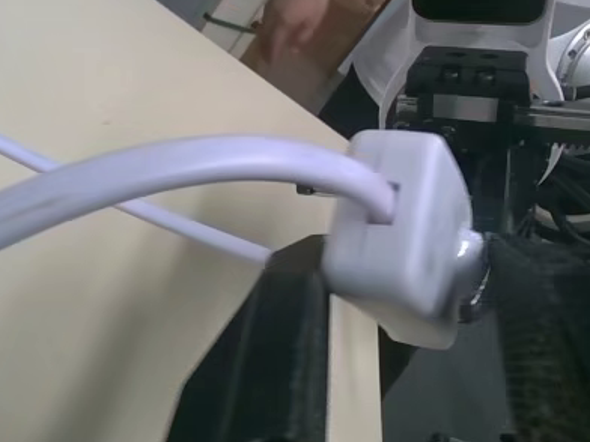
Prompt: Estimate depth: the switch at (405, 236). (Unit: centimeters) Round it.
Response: 8

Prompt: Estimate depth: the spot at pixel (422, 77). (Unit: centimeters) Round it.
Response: 18

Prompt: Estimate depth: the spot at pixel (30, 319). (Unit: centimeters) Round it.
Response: 24

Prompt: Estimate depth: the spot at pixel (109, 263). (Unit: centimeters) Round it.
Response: 28

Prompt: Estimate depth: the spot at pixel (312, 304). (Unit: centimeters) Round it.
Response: 8

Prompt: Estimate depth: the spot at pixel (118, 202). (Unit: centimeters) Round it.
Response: 7

